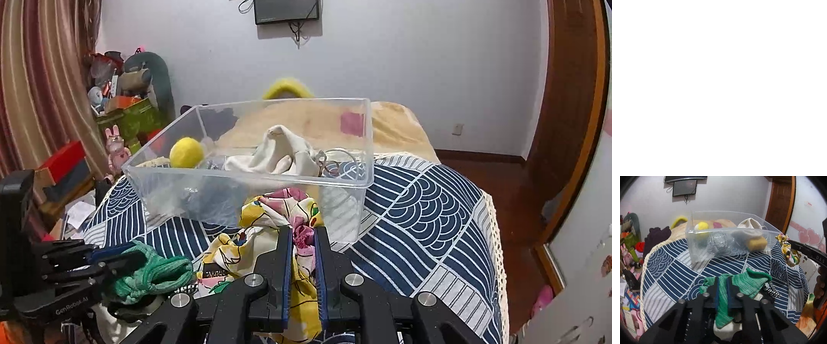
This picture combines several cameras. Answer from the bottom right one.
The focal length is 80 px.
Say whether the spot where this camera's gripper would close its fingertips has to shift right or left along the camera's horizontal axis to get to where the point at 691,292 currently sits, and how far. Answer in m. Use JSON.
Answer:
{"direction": "left", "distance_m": 0.056}

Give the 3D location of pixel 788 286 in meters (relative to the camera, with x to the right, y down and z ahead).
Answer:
(0.175, 0.073, 0.151)

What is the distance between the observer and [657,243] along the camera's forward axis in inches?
17.50

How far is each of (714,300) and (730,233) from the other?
113mm

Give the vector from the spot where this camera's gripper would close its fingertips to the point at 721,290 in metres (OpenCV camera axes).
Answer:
(-0.003, 0.008, -0.026)

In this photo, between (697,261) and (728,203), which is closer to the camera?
(697,261)

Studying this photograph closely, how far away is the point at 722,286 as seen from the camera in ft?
0.359

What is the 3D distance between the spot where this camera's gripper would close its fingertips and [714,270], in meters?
0.035

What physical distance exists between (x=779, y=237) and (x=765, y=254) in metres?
0.084

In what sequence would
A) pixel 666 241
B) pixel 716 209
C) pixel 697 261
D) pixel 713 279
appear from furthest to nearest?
pixel 716 209
pixel 666 241
pixel 697 261
pixel 713 279

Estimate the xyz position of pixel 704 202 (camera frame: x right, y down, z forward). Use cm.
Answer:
(-33.9, -102.8, 112.2)

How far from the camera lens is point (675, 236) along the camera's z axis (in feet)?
1.570

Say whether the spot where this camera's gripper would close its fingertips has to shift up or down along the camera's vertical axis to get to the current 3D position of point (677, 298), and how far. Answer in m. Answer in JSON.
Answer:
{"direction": "down", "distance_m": 0.033}

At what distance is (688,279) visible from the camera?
0.139m

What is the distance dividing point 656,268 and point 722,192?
1615mm

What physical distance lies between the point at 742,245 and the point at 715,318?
153mm

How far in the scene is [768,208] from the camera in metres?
1.629

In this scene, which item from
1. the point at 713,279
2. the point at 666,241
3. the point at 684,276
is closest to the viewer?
the point at 713,279

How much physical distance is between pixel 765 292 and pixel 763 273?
4.0cm

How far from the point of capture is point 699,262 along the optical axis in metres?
0.168

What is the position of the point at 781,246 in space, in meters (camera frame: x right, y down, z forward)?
(0.117, -0.026, 0.127)

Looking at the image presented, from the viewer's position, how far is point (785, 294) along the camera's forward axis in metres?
0.136

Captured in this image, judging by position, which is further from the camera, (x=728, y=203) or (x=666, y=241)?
(x=728, y=203)

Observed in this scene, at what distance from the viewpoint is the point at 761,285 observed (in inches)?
4.56

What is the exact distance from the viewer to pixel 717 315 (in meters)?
0.085

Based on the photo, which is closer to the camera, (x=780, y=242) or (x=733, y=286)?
(x=733, y=286)

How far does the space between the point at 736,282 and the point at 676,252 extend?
161mm
